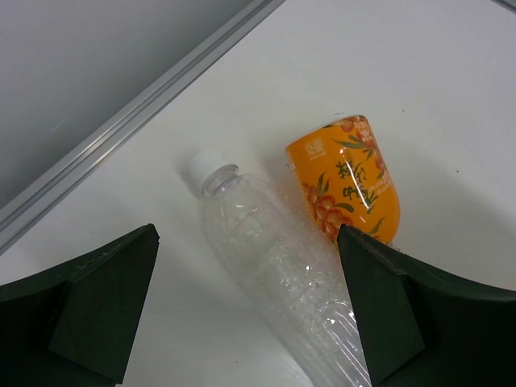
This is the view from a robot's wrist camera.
the white cap sideways distance from gripper: Left: 1 in
forward gripper travel left to the white cap: 3 in
lateral correction for the orange bottle: Right
the orange bottle depth estimate: 8 in
